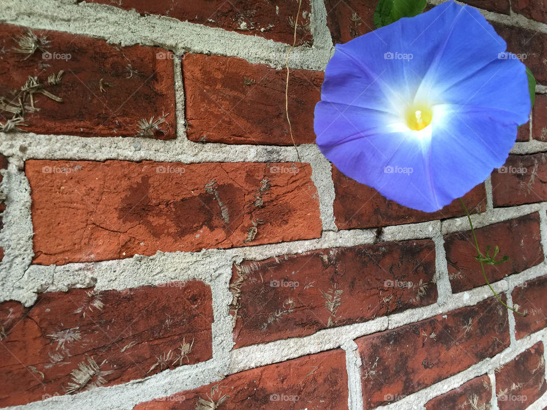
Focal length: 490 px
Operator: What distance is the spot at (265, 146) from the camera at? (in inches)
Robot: 14.2 inches
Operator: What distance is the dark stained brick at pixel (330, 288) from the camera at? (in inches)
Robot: 15.1 inches
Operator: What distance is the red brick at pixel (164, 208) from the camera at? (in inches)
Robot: 13.0 inches
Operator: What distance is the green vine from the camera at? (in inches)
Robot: 17.3 inches
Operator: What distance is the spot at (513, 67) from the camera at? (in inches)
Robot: 13.1 inches
